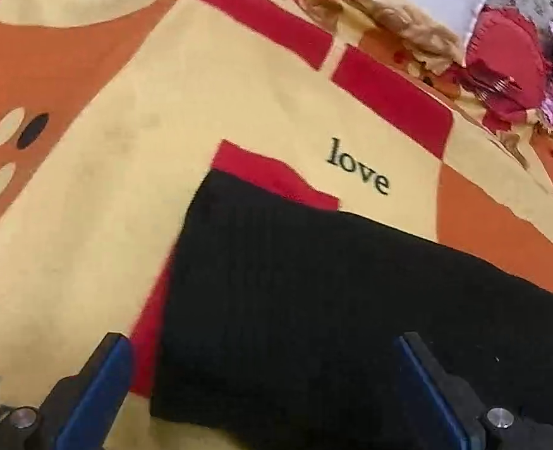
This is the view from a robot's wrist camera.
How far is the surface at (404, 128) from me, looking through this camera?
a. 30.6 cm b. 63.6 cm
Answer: a
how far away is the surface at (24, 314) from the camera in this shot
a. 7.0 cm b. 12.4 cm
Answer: b
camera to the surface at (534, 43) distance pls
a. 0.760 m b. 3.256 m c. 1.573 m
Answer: a
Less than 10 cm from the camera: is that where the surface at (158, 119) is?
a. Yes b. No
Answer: b
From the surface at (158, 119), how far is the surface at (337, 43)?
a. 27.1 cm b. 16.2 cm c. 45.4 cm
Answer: b
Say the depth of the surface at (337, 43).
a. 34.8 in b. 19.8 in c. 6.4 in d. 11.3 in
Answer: d
